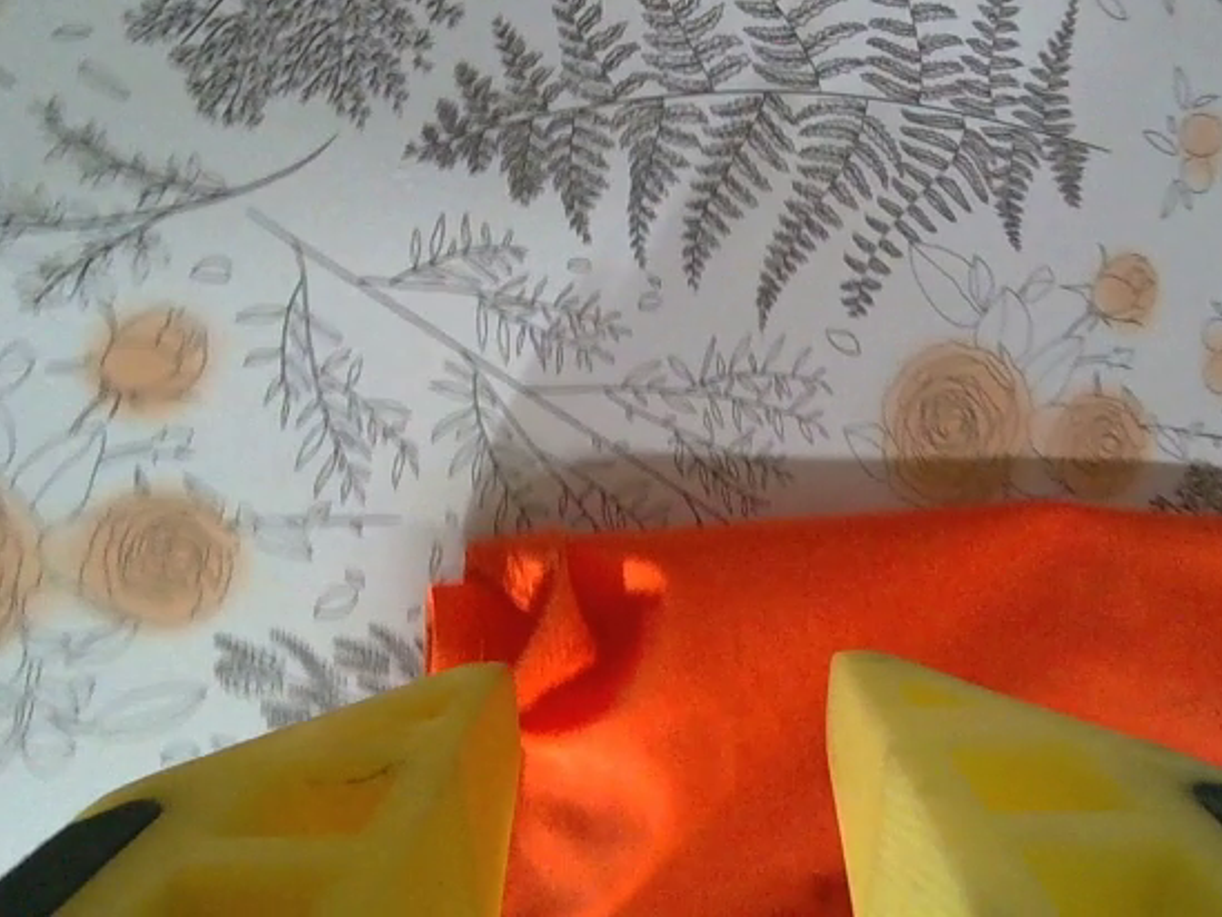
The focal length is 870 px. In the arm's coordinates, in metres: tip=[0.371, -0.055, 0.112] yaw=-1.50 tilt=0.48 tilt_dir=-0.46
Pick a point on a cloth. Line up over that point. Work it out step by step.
Cloth: at (666, 651)
Going straight down, the gripper lands at: (569, 547)
Error right in the image ≈ 0.018 m
Error up in the image ≈ -0.020 m
Image right, in the arm's axes = (cos(yaw), sin(yaw)) = (cos(-1.50), sin(-1.50)) = (0.071, -0.997)
Image up, in the arm's axes = (-sin(yaw), cos(yaw)) = (0.997, 0.071)
Move = error right × image right + error up × image up = 0.018 × (0.071, -0.997) + (-0.020) × (0.997, 0.071) = (-0.019, -0.019) m
New position = tip + move = (0.371, -0.055) + (-0.019, -0.019) = (0.352, -0.074) m
Length of the move = √((-0.019)² + (-0.019)²) = 0.027 m
Lined up already (within 0.02 m)? 0.027 ≥ 0.02, so no
